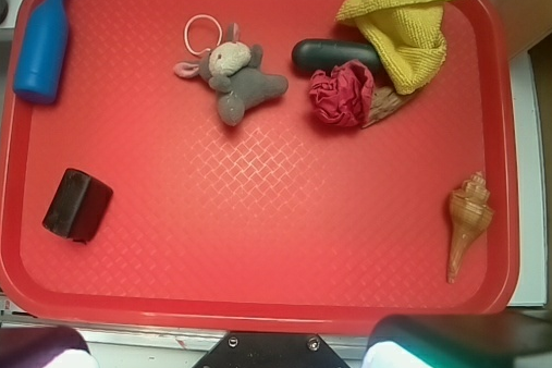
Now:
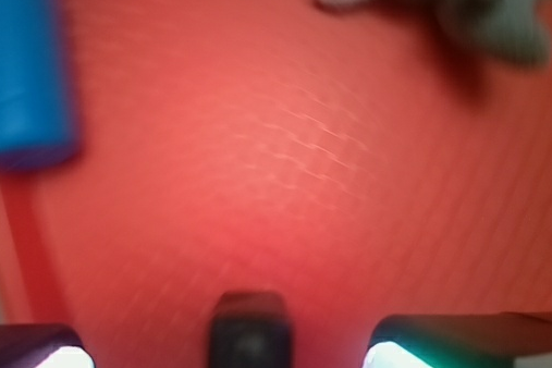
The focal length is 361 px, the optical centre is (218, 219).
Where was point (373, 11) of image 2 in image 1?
[200, 83]
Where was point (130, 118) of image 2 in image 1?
[81, 95]
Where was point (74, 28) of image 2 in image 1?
[72, 49]
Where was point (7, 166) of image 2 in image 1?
[21, 97]
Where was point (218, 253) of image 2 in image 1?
[96, 164]
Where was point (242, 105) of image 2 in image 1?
[129, 105]
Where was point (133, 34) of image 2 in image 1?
[96, 60]
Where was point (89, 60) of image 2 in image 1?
[73, 65]
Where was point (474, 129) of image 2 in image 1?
[224, 147]
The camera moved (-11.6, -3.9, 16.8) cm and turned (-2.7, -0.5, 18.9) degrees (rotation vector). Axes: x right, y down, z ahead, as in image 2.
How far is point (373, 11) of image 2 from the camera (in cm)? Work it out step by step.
Match in image 1: (200, 83)
Lens distortion: too large to triangulate
Estimated depth ≈ 13.9 cm
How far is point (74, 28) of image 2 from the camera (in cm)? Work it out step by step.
Match in image 1: (72, 49)
Lens distortion: too large to triangulate
Estimated depth ≈ 14.7 cm
